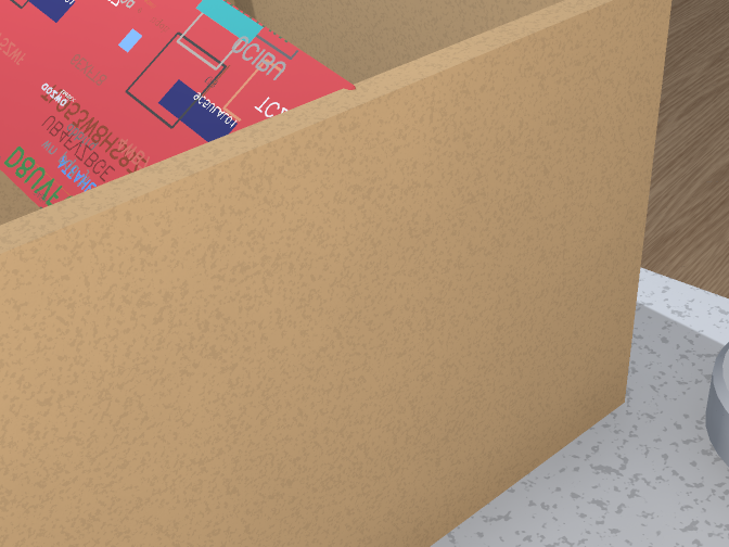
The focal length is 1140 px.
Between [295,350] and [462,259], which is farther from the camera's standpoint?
[462,259]

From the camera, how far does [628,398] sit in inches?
22.57

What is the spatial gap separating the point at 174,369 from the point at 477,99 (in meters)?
0.141

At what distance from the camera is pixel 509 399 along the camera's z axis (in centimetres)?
49.3

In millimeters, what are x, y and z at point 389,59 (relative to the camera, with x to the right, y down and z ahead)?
(13, -109, 582)

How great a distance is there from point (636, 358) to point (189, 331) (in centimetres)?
32.2

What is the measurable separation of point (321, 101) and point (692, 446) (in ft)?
0.931

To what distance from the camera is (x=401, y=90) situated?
36.9 cm

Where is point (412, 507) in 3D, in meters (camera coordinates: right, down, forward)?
(0.020, 0.097, 0.474)

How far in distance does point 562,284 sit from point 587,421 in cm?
9.7

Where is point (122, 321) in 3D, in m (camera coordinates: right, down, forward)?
(-0.069, 0.014, 0.328)

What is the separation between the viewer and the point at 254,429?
1.265 ft

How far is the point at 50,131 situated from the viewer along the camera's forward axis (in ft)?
1.358

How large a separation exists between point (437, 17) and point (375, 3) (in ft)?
0.144

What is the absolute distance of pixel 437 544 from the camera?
0.497m

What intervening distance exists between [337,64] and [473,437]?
0.767 feet

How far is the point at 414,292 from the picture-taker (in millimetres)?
416

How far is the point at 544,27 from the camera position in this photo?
1.337 ft

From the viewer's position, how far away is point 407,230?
39.9 cm
